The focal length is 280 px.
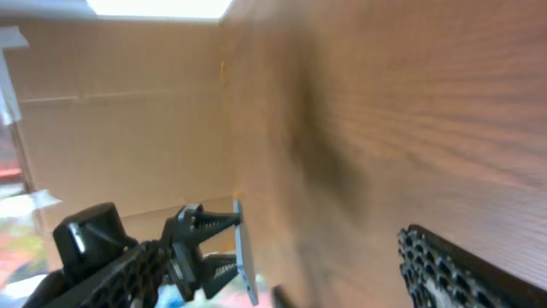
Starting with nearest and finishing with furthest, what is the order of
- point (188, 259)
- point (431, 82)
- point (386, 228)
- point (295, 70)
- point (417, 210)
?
point (431, 82) < point (417, 210) < point (386, 228) < point (188, 259) < point (295, 70)

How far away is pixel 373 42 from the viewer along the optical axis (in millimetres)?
276

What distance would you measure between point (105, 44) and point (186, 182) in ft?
1.573

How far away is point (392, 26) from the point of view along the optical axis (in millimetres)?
251

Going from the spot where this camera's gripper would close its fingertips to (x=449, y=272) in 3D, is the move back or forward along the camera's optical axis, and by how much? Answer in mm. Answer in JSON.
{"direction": "back", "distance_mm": 24}

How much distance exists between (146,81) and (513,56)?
87.2cm

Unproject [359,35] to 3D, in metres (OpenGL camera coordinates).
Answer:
(0.094, 0.124, -0.293)

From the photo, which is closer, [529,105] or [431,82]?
[529,105]

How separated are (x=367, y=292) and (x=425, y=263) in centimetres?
31.9

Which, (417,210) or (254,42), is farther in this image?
(254,42)

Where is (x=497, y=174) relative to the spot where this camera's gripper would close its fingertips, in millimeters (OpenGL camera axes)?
(155, 20, -92)

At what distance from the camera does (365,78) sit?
0.966 ft

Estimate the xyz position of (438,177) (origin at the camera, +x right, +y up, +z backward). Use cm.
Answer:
(14.0, -2.1, -23.0)

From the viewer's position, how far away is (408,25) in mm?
234

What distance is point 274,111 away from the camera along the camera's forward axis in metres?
0.551

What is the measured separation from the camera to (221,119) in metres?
0.944

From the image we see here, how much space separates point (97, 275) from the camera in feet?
0.226

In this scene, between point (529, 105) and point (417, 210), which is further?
point (417, 210)

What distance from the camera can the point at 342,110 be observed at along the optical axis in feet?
1.125

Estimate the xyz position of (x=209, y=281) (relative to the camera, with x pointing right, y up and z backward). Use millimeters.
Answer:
(-85, -179, -386)

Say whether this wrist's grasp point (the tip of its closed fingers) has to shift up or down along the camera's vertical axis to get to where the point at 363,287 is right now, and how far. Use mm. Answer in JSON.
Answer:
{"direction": "down", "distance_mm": 140}

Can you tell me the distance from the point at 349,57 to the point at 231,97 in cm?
59.2

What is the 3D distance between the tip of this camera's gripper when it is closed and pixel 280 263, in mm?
618

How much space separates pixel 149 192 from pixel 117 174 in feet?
0.363

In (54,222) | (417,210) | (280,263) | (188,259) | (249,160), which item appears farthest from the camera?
(54,222)

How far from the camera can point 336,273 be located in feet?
1.374

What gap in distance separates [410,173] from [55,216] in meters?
0.984
